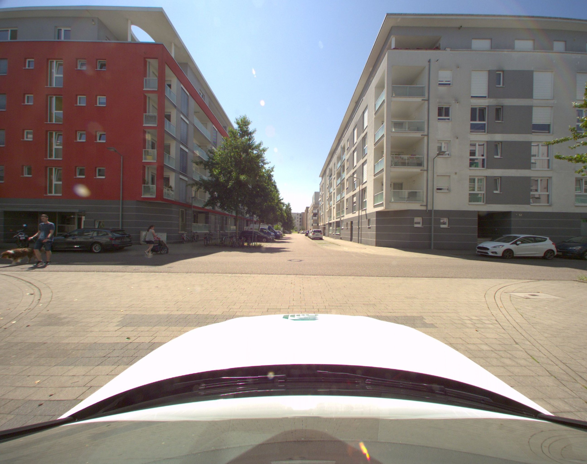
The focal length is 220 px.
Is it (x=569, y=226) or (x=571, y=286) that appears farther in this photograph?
(x=569, y=226)

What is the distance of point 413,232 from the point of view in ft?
57.7

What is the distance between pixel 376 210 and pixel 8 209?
29419 mm

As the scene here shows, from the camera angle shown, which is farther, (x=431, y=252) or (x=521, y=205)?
(x=521, y=205)

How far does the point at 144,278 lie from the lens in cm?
652

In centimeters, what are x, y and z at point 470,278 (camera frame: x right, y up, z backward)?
(560, -153, -713)

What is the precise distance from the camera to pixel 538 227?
17620 millimetres

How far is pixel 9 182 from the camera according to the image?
17.5 m

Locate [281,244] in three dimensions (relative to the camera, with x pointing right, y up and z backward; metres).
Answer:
(-1.84, -1.53, -24.91)

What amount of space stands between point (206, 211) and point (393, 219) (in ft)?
70.2

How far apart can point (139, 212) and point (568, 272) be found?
25.4 metres

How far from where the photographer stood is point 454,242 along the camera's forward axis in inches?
693

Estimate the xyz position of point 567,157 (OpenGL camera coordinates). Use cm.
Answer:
(961, 256, -782)

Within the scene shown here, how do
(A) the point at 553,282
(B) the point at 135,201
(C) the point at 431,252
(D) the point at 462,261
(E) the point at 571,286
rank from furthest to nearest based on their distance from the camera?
(B) the point at 135,201, (C) the point at 431,252, (D) the point at 462,261, (A) the point at 553,282, (E) the point at 571,286

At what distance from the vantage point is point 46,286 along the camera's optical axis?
5619 mm

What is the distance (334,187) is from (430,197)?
25.8m

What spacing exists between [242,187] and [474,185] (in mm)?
19194

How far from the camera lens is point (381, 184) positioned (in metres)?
20.4

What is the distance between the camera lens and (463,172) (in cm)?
1759

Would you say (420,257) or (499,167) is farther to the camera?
(499,167)

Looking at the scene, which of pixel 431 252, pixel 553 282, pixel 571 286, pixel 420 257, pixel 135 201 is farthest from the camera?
pixel 135 201

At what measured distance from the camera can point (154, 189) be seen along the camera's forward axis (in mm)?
19513

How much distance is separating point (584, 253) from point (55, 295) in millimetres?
24040
